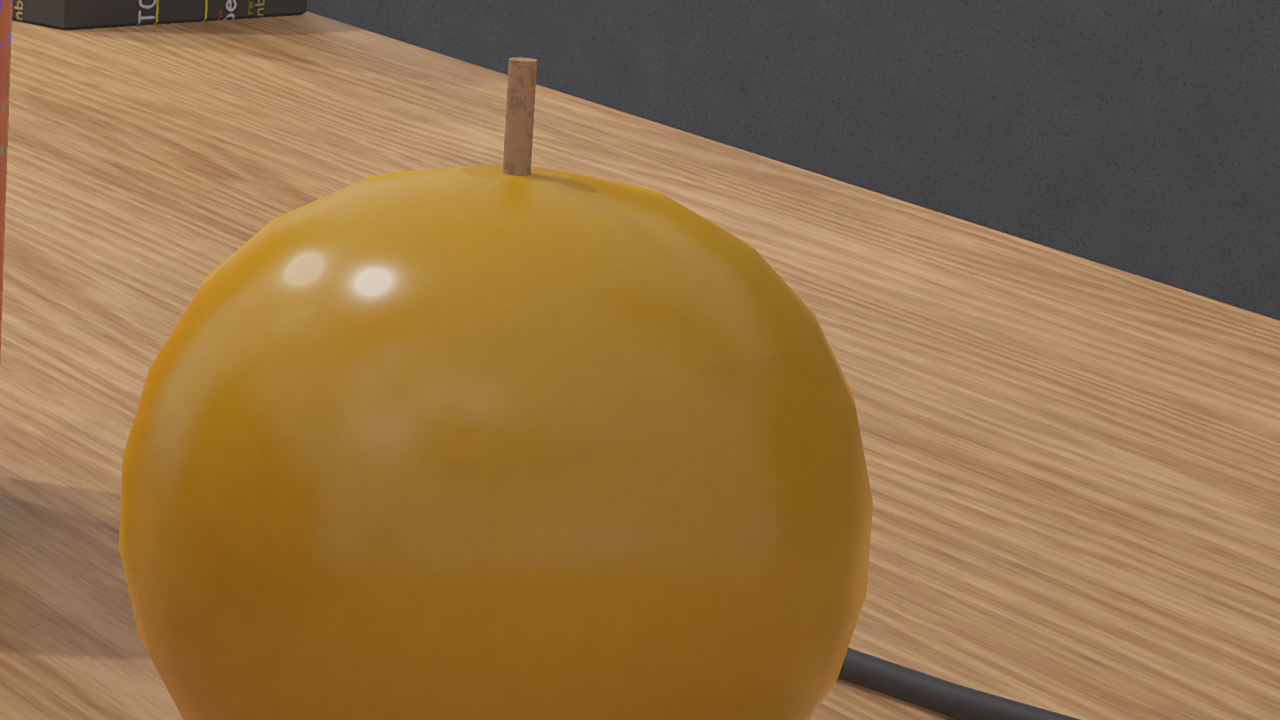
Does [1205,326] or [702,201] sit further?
[702,201]

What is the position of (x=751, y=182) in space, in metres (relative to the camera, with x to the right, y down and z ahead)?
(0.020, -0.031, 0.808)

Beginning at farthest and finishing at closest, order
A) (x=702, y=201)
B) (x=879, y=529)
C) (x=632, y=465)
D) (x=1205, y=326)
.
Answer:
(x=702, y=201) → (x=1205, y=326) → (x=879, y=529) → (x=632, y=465)

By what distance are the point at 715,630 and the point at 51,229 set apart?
0.35m

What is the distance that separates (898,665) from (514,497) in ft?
0.35

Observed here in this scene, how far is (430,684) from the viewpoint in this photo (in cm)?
37.9

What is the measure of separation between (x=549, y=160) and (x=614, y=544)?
444mm

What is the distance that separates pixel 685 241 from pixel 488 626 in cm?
4.1

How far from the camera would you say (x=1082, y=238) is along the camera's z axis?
12.721 ft

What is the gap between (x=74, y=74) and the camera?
0.89 m

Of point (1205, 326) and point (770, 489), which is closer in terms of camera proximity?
point (770, 489)

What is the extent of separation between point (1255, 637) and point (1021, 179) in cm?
341.9

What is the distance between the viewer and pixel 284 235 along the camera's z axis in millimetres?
398

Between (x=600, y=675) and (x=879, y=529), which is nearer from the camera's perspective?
(x=600, y=675)

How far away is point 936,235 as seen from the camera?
2.508 feet

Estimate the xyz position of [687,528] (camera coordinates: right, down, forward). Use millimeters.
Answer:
(4, 14, 381)

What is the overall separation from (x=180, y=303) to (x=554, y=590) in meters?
0.29

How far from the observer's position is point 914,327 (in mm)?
681

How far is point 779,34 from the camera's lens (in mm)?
4076

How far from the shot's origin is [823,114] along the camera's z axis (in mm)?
4052

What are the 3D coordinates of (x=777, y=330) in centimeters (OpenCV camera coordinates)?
(1.2, -0.3, 39.5)

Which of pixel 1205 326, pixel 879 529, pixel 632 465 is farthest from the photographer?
pixel 1205 326

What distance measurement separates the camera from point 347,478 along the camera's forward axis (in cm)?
37.9
